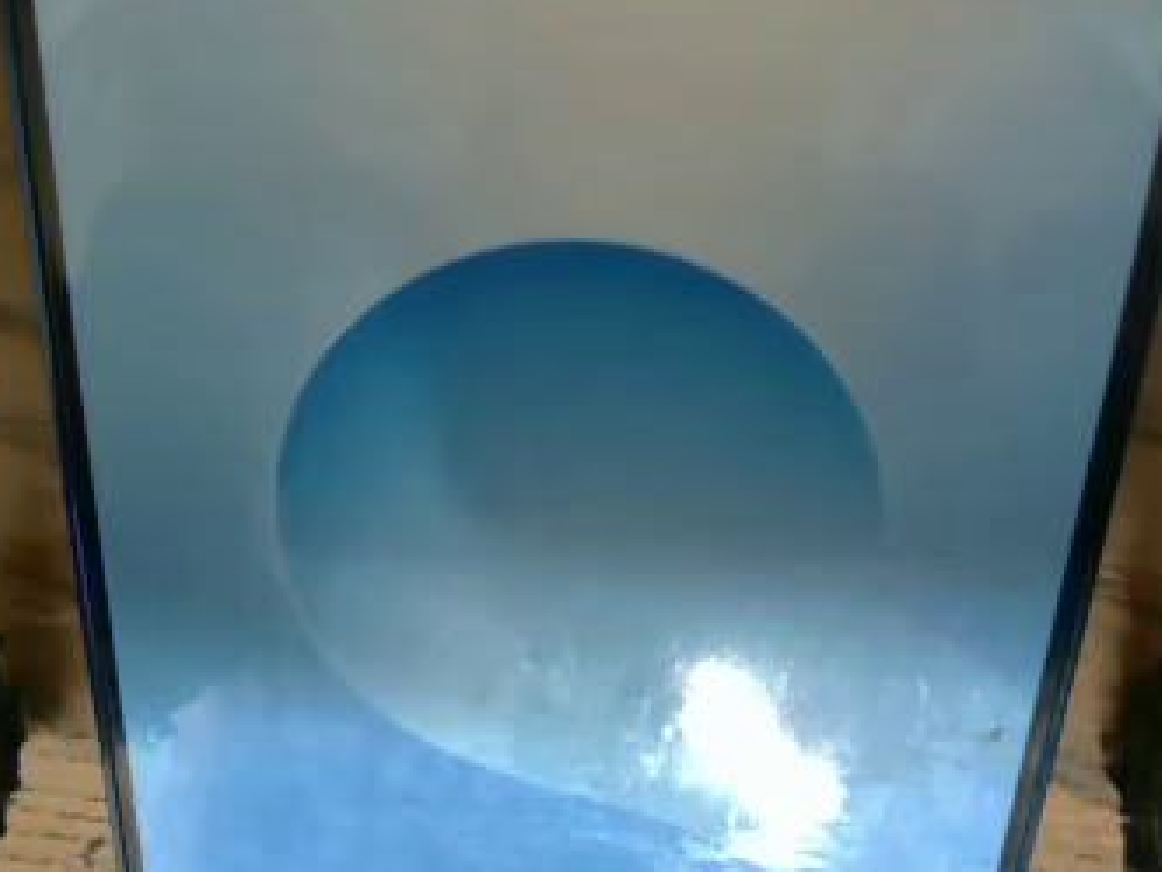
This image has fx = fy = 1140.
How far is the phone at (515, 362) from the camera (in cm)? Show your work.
Actual span ≈ 7.8 cm
Edges: (51, 348), (1136, 381)
Span in pixels = √((1136 − 51)² + (381 − 348)²) = 1086 px
Distance = focal length × actual span ÷ span in pixels = 1140 × 7.8 ÷ 1086 = 8.2 cm
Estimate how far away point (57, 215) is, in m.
0.08
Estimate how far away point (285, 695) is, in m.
0.09
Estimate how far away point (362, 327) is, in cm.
8.0
